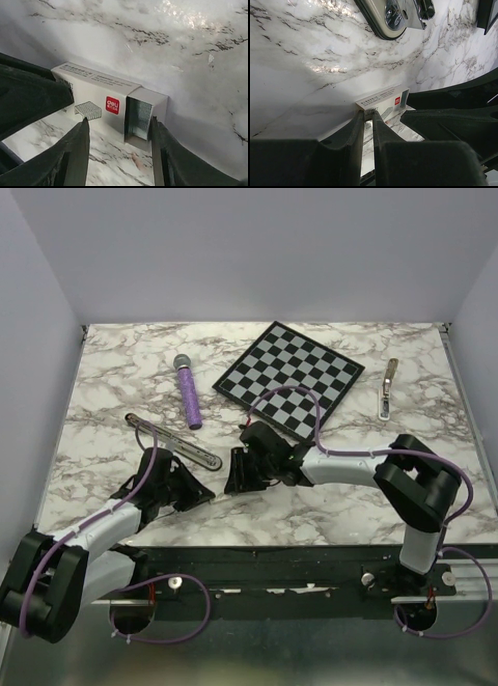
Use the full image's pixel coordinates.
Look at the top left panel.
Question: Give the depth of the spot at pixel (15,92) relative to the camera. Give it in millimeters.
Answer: About 158 mm.

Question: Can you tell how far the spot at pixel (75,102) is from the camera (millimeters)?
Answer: Close to 172 mm.

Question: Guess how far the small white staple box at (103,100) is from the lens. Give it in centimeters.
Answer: Its depth is about 15.6 cm.

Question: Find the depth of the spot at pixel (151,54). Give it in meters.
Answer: Roughly 0.147 m.

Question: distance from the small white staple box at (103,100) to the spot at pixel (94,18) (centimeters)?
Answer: Roughly 4.6 cm.

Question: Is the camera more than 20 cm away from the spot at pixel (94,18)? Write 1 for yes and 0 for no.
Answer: 0

